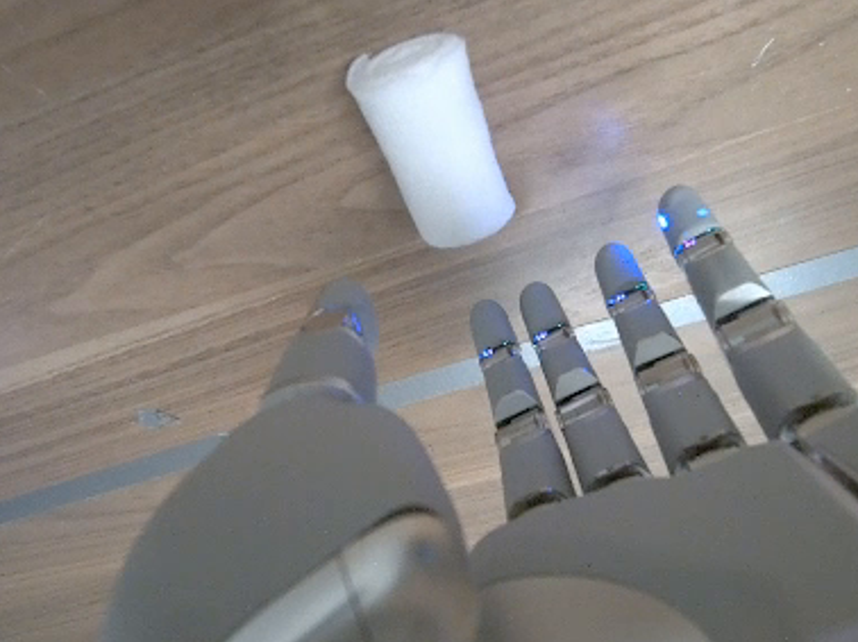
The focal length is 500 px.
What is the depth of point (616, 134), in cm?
17.8
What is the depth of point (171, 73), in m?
0.152
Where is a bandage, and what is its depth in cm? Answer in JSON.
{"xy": [432, 139], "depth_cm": 14.3}
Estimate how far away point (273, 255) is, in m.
0.196
